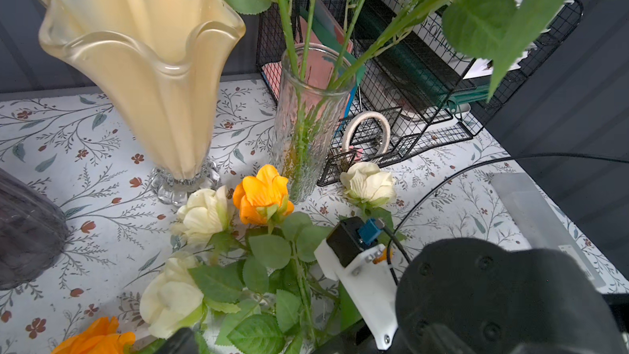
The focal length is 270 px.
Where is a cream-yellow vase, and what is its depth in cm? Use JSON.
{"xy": [139, 22], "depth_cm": 25.9}
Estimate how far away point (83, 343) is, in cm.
22.6
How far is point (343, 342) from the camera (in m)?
0.20
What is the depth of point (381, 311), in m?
0.19
